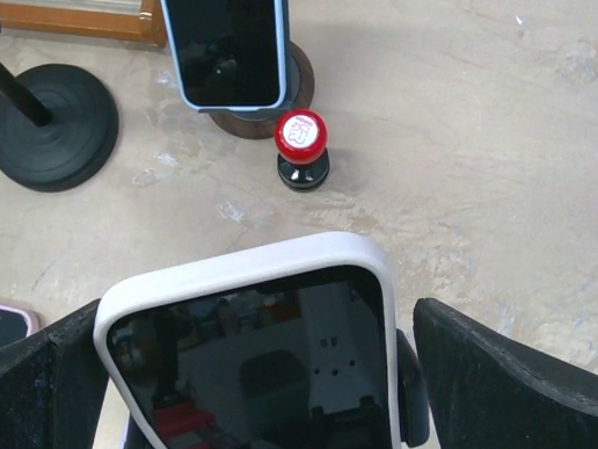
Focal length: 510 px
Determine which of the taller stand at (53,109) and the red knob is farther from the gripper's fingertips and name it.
The taller stand
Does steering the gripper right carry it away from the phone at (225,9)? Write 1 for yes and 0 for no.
1
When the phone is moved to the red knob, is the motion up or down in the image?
Down
